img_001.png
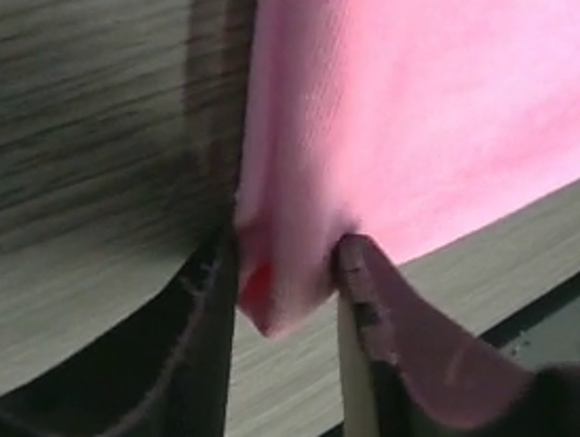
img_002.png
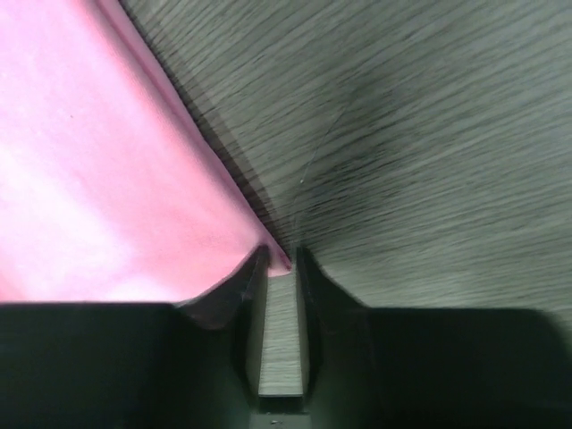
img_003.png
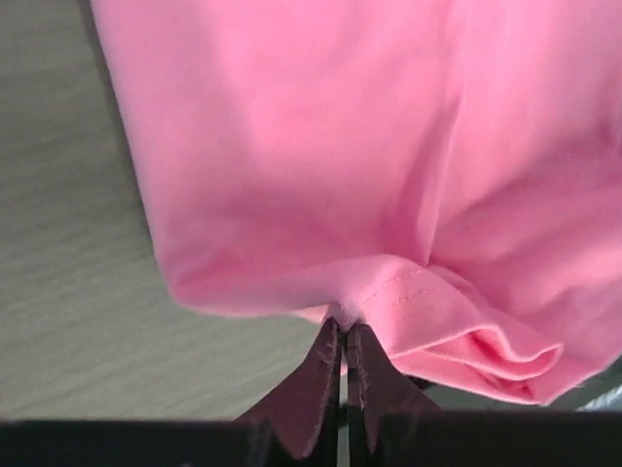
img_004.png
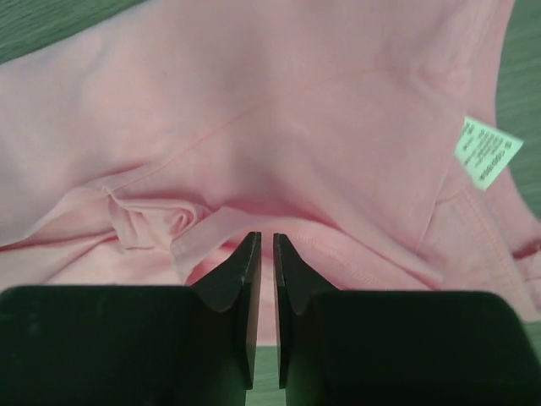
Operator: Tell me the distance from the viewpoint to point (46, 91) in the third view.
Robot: 14.6 cm
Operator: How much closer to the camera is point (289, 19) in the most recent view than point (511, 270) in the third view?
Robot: 3.3 cm
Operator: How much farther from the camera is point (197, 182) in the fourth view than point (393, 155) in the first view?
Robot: 5.4 cm
